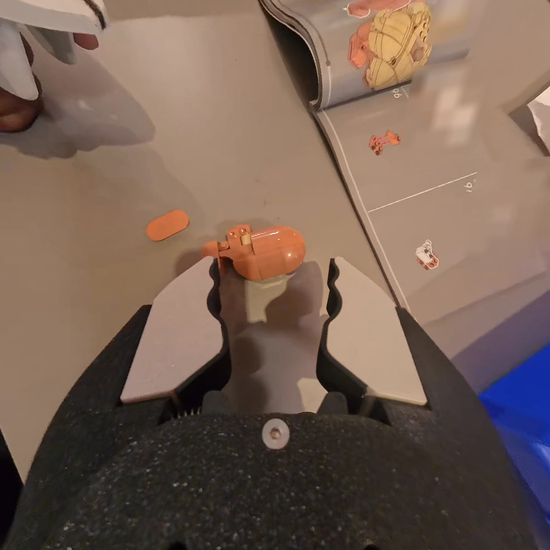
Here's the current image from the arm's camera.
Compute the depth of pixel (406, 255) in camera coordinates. 17.8 centimeters.
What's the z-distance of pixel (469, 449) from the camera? 5.1 centimeters.
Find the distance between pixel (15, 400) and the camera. 15.1 centimeters.
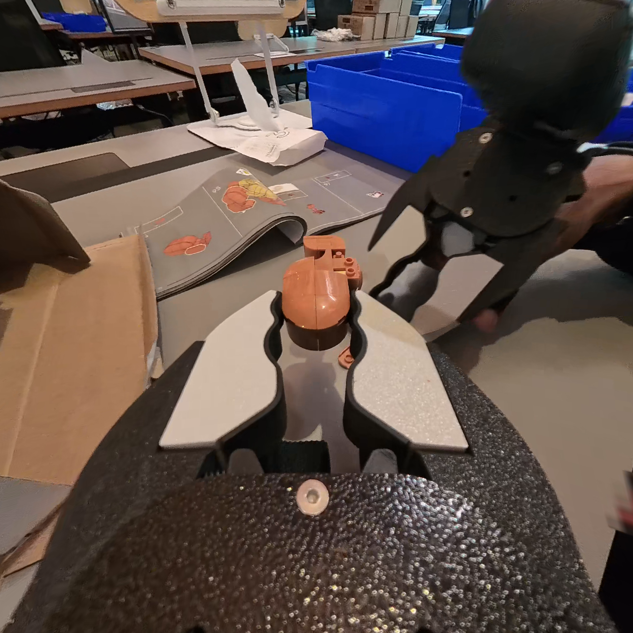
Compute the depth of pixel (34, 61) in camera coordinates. 163.7 centimeters.
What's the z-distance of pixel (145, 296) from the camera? 21.8 centimeters.
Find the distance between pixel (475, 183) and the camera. 15.7 centimeters.
